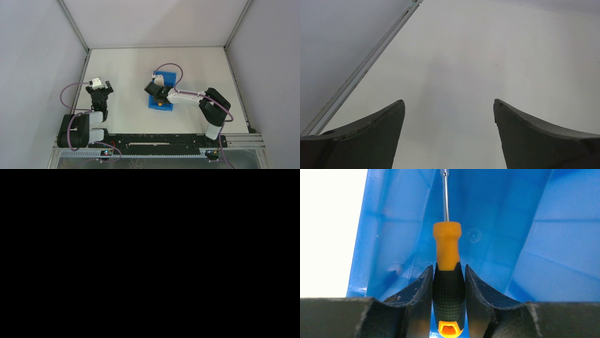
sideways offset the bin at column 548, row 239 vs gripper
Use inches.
It comes to 3.9in right.
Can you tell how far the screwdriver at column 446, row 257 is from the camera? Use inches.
Roughly 5.0in.
